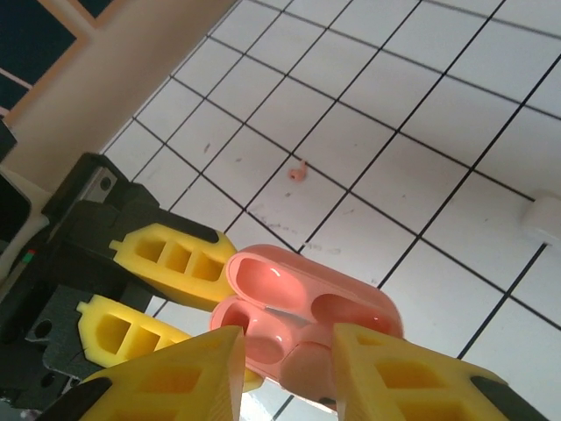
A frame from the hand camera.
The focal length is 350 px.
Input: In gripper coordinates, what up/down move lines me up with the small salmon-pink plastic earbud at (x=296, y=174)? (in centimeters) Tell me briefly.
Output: It's 8.5 centimeters down in the gripper's frame.
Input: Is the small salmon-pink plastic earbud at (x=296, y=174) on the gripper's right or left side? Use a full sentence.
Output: In this image, the small salmon-pink plastic earbud at (x=296, y=174) sits on the gripper's right.
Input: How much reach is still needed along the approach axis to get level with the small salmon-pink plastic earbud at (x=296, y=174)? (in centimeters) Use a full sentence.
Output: Only counting the approach direction, the small salmon-pink plastic earbud at (x=296, y=174) is forward of the fingertip plane by 36.2 centimeters.
